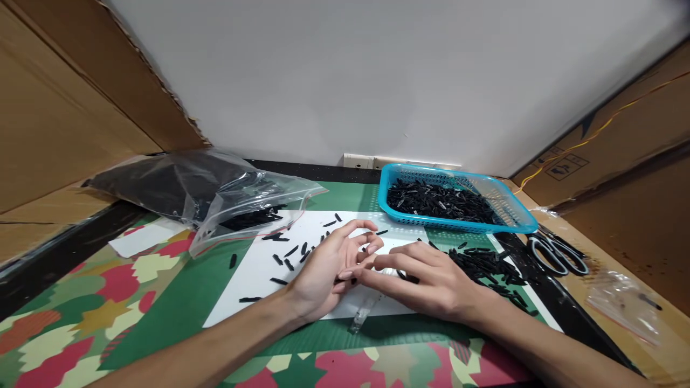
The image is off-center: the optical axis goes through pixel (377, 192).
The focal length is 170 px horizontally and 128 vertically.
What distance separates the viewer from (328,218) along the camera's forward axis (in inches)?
13.04

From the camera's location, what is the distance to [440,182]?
1.464ft

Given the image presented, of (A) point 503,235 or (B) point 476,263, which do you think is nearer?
(B) point 476,263

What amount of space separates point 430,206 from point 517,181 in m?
0.411

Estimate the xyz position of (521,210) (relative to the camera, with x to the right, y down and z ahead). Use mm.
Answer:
(292, 49, 350)

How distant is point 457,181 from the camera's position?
0.453 metres

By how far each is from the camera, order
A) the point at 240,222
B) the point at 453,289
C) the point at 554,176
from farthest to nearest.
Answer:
1. the point at 554,176
2. the point at 240,222
3. the point at 453,289

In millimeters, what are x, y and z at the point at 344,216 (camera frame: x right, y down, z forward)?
(-64, 62, 338)

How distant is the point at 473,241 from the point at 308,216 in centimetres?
32.6

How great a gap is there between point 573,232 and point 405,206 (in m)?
0.406

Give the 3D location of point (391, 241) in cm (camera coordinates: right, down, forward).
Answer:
(2.5, 11.6, 31.2)

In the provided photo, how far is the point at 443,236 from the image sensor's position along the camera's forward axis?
339 millimetres

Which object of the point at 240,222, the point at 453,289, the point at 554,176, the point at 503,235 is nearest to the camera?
the point at 453,289

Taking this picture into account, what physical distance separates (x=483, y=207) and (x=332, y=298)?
0.366 metres

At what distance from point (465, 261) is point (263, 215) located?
368mm

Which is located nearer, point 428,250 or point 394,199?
point 428,250

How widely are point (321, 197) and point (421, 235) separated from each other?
0.233 meters

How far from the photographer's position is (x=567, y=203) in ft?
1.365

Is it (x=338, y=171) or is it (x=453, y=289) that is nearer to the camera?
(x=453, y=289)

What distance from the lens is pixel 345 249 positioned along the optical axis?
0.228 meters

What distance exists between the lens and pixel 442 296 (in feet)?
0.499

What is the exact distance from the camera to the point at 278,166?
1.530 feet

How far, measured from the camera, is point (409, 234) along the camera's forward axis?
1.091 feet
